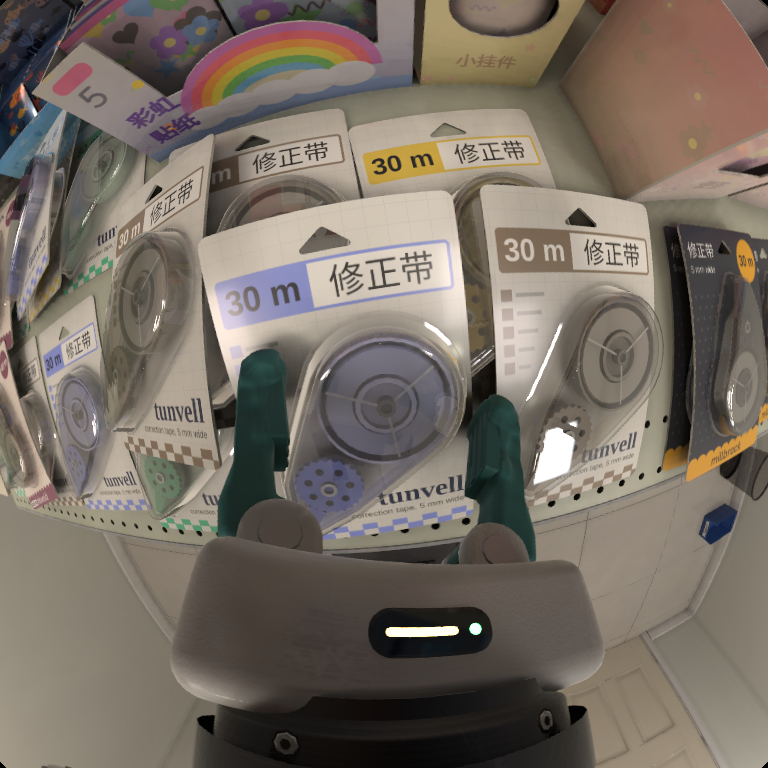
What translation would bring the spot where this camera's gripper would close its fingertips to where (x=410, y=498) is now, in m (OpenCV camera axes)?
(0.013, 0.050, 0.024)

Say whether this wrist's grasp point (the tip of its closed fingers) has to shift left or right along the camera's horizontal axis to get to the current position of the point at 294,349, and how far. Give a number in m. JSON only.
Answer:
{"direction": "left", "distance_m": 0.033}

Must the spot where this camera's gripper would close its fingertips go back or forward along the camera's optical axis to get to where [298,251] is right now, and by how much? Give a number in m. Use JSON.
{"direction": "back", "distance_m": 0.019}

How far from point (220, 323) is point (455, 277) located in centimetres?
8.9

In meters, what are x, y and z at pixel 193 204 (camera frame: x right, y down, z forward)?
(-0.081, -0.077, 0.107)

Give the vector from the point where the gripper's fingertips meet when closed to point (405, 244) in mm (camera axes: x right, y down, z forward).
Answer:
(8, -53, -17)

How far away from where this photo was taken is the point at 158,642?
1244mm

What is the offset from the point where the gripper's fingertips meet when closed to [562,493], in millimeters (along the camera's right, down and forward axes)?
(94, 53, 23)

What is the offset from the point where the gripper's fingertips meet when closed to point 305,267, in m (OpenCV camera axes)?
(-0.027, -0.045, -0.016)

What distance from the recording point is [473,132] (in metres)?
0.122

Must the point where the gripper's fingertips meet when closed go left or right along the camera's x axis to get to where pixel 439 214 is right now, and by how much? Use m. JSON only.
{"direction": "right", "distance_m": 0.020}

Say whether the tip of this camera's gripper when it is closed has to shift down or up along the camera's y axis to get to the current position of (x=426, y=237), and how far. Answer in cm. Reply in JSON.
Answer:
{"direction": "up", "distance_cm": 5.6}

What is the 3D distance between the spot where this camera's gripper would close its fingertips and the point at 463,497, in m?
0.071

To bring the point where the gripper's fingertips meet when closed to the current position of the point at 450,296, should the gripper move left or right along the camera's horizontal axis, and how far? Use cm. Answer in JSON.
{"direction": "right", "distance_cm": 2.5}

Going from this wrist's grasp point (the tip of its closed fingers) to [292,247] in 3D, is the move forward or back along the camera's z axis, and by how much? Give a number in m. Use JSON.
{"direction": "back", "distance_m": 0.019}

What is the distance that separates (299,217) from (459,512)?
0.151 metres

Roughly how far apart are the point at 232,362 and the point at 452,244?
3.69 inches

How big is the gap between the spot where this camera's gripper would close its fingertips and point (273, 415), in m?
0.047

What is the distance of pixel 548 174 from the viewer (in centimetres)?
12.3

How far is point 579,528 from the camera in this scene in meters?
1.129
